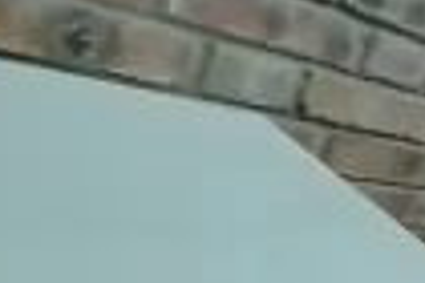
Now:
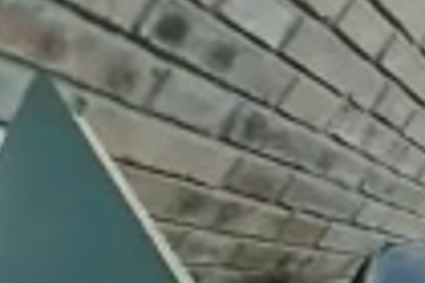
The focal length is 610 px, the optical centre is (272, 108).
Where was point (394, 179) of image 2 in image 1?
out of view
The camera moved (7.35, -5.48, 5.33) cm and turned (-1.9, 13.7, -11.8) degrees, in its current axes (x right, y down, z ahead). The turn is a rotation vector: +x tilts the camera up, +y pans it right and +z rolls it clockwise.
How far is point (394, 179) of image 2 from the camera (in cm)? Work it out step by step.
In image 1: out of view, so can't triangulate
Depth by eye ≈ 106.6 cm
